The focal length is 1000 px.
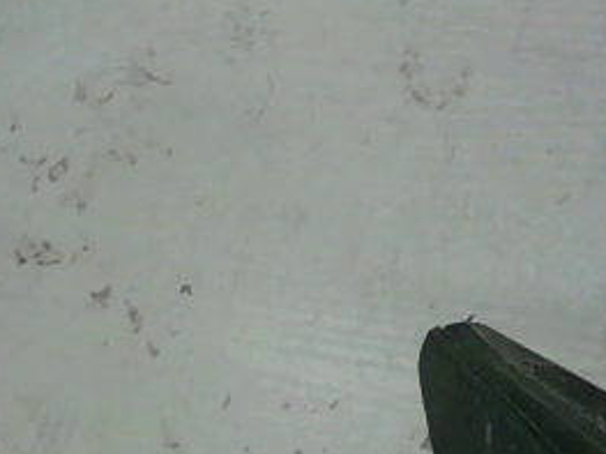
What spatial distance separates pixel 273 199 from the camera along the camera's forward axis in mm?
328

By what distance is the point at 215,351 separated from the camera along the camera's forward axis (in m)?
0.32

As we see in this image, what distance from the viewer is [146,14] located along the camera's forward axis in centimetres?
37.3

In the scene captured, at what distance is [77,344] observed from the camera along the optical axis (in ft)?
1.11

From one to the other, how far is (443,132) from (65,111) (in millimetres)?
146

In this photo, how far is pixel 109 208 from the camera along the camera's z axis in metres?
0.35

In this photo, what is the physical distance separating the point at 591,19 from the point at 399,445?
0.449 ft

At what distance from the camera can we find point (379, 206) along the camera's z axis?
313mm

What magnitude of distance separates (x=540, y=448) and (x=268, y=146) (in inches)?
9.19

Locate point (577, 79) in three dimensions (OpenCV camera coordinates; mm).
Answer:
(78, -43, 303)

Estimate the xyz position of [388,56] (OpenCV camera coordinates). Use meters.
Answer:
(0.026, -0.055, 0.329)

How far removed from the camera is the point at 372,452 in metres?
0.29

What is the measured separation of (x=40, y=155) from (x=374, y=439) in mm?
168

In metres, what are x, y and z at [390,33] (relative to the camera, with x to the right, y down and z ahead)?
(0.027, -0.063, 0.331)

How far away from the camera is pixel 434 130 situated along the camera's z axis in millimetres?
315

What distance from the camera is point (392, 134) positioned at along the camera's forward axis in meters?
0.32
